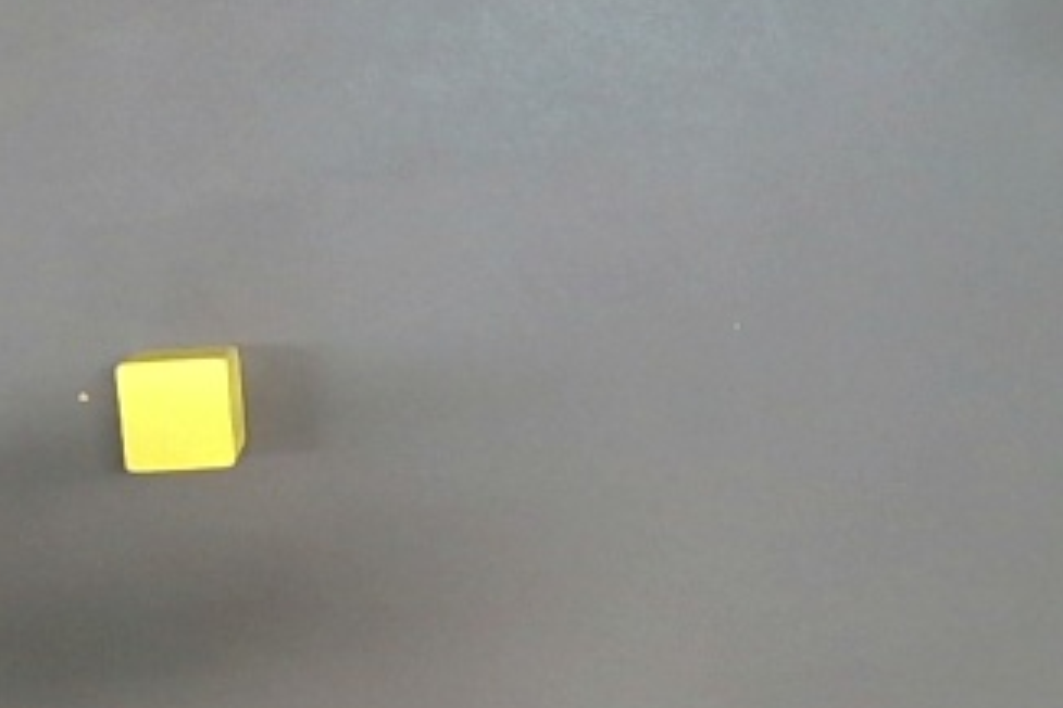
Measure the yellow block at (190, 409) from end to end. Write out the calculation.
True size ≈ 5.3 cm
Opposite edges: (121, 415), (241, 405)
Apparent size = √((241 − 121)² + (415 − 405)²) = 120 px
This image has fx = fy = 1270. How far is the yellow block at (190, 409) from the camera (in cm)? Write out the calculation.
Distance = focal length × true size ÷ apparent size = 1270 × 5.3 ÷ 120 = 56.1 cm
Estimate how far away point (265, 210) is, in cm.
58.7
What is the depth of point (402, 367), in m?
0.598
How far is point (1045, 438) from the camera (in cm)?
59.4
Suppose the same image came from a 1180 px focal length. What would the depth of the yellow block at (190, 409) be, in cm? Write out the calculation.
Distance = focal length × true size ÷ apparent size = 1180 × 5.3 ÷ 120 = 52.1 cm
